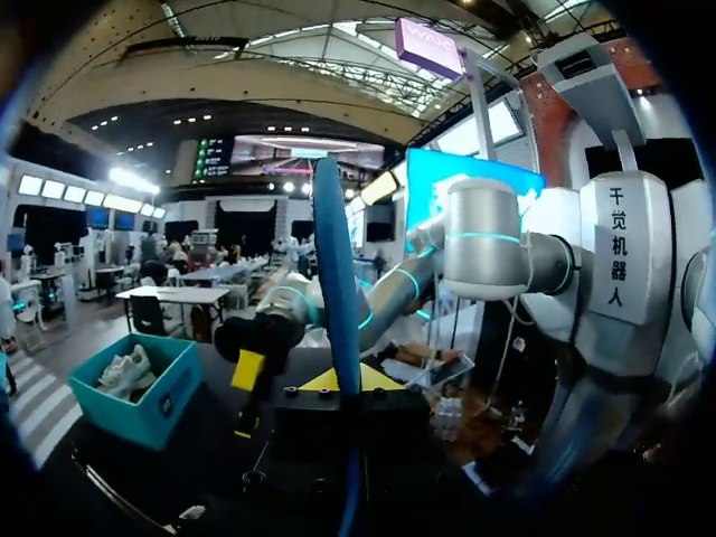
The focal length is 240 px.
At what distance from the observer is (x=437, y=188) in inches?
50.28

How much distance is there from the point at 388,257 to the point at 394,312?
17.074 ft

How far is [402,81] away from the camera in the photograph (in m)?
3.933

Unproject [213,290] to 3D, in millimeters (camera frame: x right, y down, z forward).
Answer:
(-1475, 169, 2128)

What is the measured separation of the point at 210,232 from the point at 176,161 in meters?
2.460

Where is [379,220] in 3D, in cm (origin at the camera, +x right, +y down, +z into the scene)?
(60.7, -135.2, 592.6)

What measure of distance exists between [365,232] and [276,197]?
271.6 cm

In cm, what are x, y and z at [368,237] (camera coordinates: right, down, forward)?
(32.9, -94.5, 613.2)

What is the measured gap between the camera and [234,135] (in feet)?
17.374

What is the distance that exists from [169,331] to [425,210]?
230.0 cm

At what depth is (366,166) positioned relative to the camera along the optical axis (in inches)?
246.02

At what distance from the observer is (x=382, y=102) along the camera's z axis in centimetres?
479.9

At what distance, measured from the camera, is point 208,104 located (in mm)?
3793

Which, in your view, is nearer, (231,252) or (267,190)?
(231,252)

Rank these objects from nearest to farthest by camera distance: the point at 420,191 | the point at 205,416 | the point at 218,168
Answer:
the point at 205,416, the point at 420,191, the point at 218,168

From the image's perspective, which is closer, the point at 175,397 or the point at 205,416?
the point at 175,397

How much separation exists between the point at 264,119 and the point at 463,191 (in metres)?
6.616

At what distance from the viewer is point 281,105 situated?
4.369m

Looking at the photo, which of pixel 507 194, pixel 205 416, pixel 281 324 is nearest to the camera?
pixel 507 194

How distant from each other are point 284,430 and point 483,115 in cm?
223.8

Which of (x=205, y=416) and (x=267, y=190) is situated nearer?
(x=205, y=416)

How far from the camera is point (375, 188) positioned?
5.783m

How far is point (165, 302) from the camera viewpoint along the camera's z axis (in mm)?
1562
